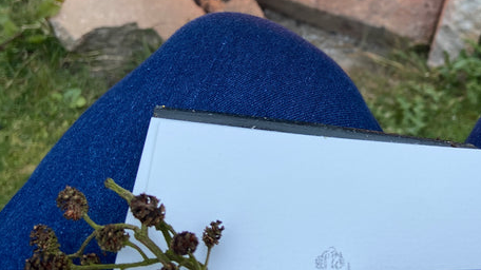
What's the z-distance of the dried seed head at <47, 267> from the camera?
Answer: 38.8 cm
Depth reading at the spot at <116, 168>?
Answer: 45.8 cm
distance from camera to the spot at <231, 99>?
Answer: 48.0 cm
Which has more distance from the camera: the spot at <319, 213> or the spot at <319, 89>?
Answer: the spot at <319, 89>
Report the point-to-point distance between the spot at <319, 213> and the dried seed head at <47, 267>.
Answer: 11.5 cm
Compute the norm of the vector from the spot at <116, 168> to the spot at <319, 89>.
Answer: 11.2 cm
